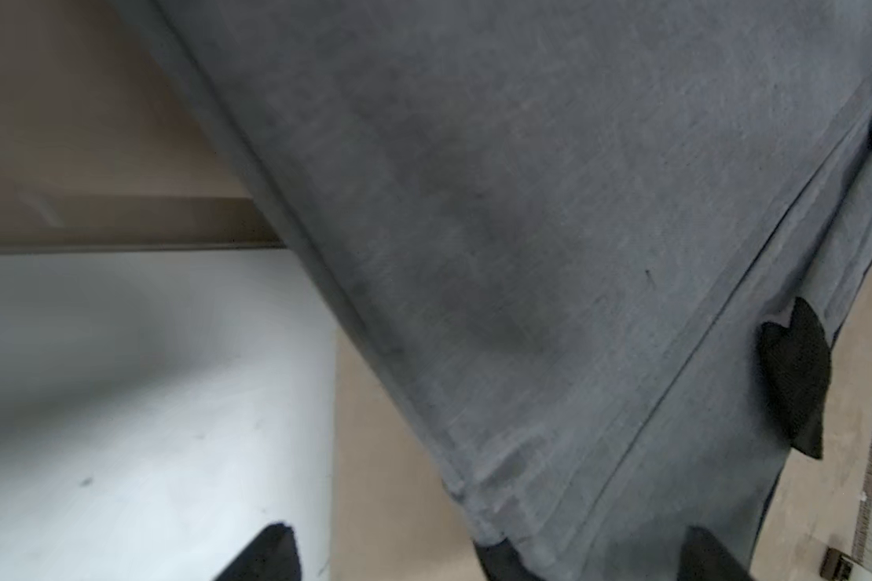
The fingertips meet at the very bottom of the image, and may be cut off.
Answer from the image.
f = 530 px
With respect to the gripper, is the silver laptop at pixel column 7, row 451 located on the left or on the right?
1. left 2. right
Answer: 1
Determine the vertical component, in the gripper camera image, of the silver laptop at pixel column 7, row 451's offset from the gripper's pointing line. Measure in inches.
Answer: up by 0.4 inches
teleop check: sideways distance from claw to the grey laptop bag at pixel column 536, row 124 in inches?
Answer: right by 0.3 inches
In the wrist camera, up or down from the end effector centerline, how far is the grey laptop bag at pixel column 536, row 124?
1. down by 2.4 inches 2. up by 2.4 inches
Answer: 2
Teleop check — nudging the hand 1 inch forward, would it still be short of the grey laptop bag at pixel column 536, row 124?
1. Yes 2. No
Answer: 1
